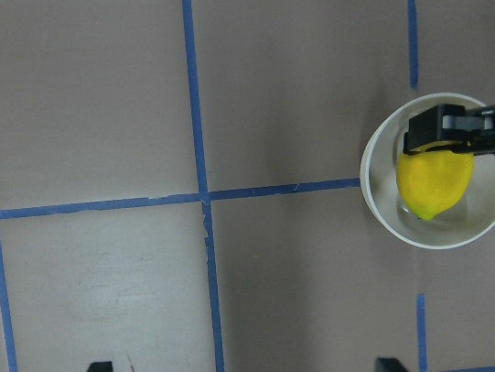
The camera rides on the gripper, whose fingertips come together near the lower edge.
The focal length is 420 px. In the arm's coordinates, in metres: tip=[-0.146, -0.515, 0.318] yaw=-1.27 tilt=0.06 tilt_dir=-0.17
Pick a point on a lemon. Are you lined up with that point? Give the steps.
Lemon: at (432, 178)
Spot straight below the gripper: (214, 249)
Gap right in the picture: about 0.215 m
Gap up in the picture: about 0.075 m
Picture right, in the arm's axes = (cos(yaw), sin(yaw)) = (cos(-1.27), sin(-1.27)) = (0.296, -0.955)
Picture up, in the arm's axes = (-sin(yaw), cos(yaw)) = (0.955, 0.296)
Move = gap right * picture right + gap up * picture up = 0.215 * (0.296, -0.955) + 0.075 * (0.955, 0.296) = (0.135, -0.183) m
New position = tip + move = (-0.146, -0.515) + (0.135, -0.183) = (-0.011, -0.698) m
Length of the move = sqrt(0.135^2 + (-0.183)^2) = 0.227 m
Lined up (within 0.02 m)? 0.227 >= 0.02, so no
